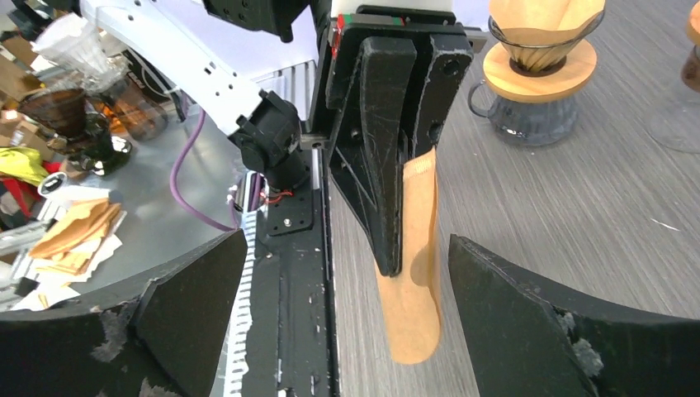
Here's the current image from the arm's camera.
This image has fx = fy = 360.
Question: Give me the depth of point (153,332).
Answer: About 3.2 inches.

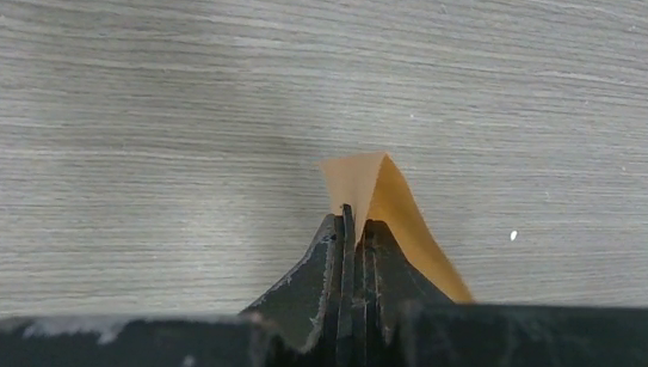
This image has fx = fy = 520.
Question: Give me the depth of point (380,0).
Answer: About 9.0 inches.

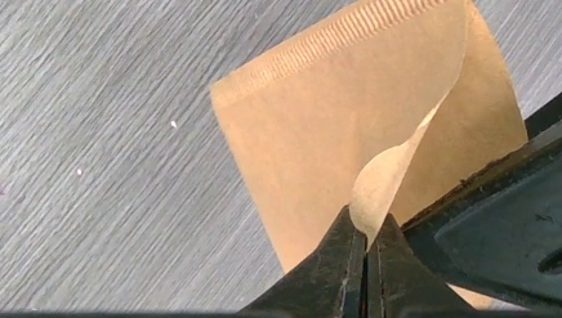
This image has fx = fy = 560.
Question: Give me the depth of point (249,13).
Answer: About 11.6 inches.

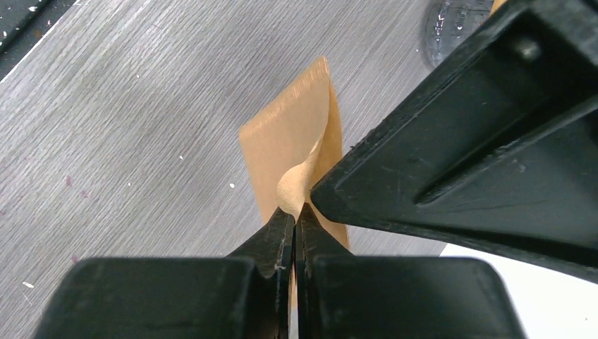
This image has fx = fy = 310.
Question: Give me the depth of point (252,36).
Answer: About 11.3 inches.

